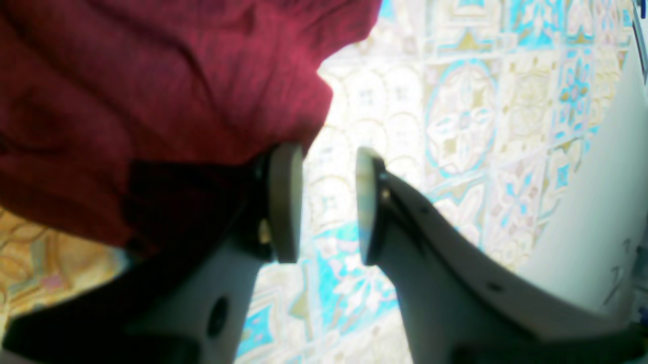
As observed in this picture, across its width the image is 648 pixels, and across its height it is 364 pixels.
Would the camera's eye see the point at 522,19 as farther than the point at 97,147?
Yes

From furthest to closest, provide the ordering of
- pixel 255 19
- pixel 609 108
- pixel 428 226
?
pixel 609 108
pixel 255 19
pixel 428 226

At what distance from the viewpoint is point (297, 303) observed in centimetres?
16.7

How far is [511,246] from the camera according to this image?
28.6 centimetres

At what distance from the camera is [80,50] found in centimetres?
9.4

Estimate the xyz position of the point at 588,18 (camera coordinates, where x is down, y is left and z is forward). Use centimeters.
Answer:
(-16.2, -26.0, 26.8)

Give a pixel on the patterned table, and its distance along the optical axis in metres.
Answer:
[456, 116], 0.203 metres

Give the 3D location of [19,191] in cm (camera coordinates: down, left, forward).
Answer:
(0.3, 10.1, 9.1)

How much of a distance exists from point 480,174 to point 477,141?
29 mm

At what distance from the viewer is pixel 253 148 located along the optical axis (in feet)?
0.406

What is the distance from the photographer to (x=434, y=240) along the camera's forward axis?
66 mm

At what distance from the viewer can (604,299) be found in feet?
1.872

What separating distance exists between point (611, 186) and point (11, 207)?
63.5cm

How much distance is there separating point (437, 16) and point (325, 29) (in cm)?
9.1

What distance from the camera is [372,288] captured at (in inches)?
7.78

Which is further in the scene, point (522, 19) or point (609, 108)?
point (609, 108)

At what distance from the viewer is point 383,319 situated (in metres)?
0.211

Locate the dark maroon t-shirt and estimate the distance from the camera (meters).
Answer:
(152,91), 0.109 meters
